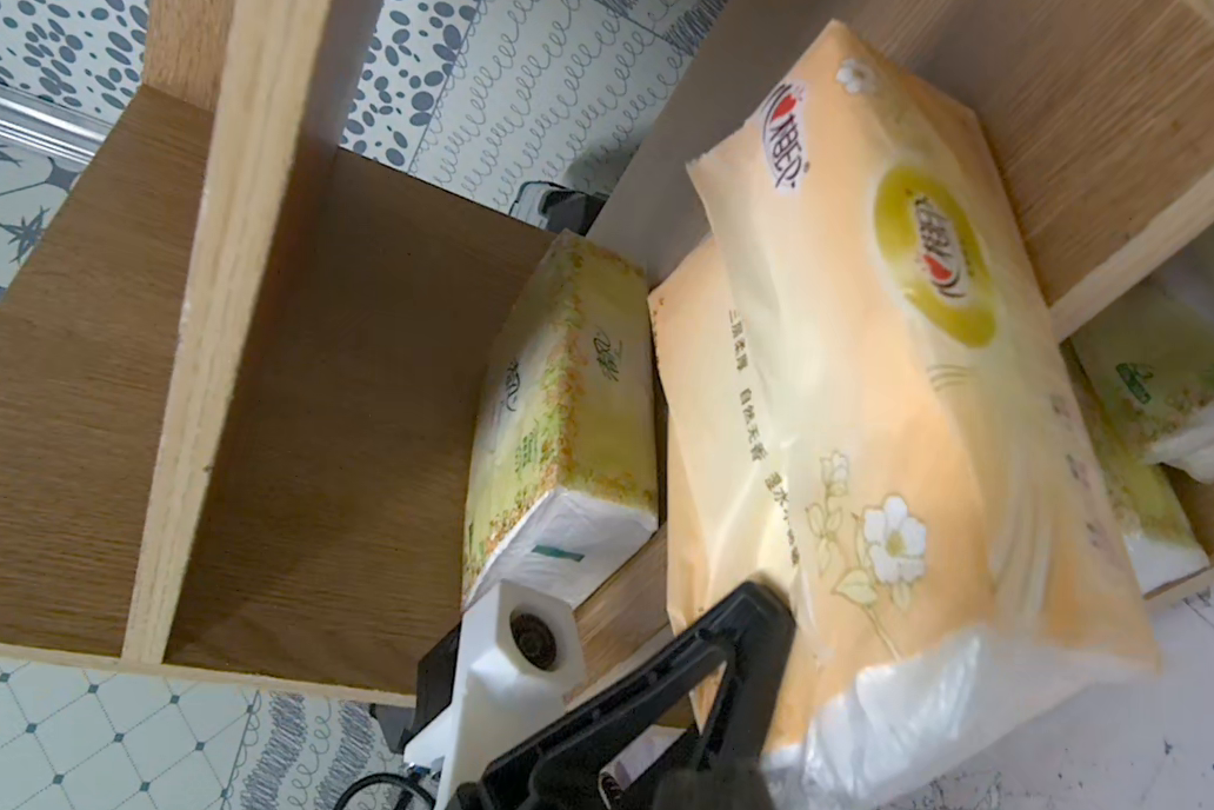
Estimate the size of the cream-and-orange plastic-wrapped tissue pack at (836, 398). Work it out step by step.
Actual size ≈ 14.7 cm
Edges: (741, 128), (963, 758)
Size in the image = sqrt((963 - 741)^2 + (758 - 128)^2) = 668 px
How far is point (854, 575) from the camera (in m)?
0.153
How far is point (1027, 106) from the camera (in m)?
0.188
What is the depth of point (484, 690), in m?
0.230
